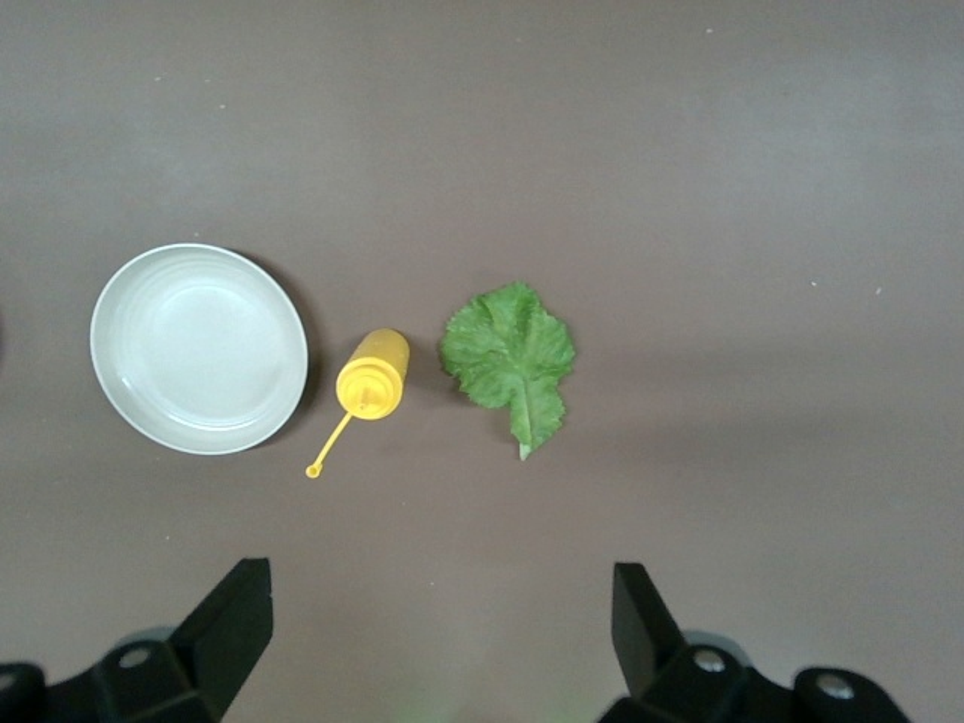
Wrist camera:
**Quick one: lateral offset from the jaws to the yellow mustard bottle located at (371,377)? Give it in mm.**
That's 69 mm to the left.

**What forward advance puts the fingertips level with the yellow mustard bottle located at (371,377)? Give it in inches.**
Close to 10.2 in.

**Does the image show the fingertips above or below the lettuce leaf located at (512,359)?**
The fingertips appear below the lettuce leaf located at (512,359) in the image.

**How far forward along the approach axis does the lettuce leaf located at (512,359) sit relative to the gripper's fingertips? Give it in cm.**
Estimated 37.5 cm.

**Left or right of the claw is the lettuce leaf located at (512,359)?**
Confirmed: right.

